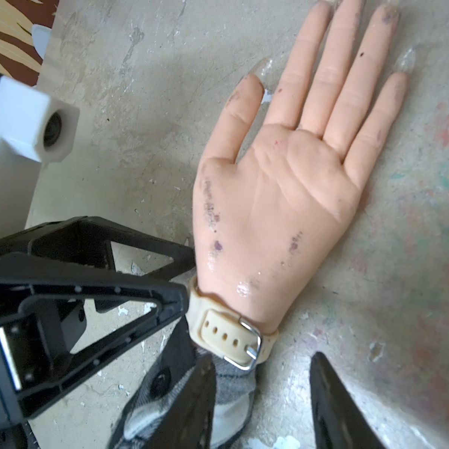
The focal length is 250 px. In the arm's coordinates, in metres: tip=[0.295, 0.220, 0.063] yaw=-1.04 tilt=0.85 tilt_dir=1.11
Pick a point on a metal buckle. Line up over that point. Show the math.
Metal buckle: at (253, 353)
Going straight down, the gripper lands at: (313, 341)
Error right in the image ≈ -0.017 m
Error up in the image ≈ -0.002 m
Image right, in the arm's axes = (cos(yaw), sin(yaw)) = (cos(-1.04), sin(-1.04)) = (0.506, -0.862)
Image up, in the arm's axes = (-sin(yaw), cos(yaw)) = (0.862, 0.506)
Move = error right × image right + error up × image up = -0.017 × (0.506, -0.862) + (-0.002) × (0.862, 0.506) = (-0.010, 0.014) m
Goal = tip + move = (0.295, 0.220) + (-0.010, 0.014) = (0.285, 0.234) m
Length of the move = √((-0.010)² + 0.014²) = 0.017 m
Lined up already (within 0.02 m)? 0.017 < 0.02, so yes
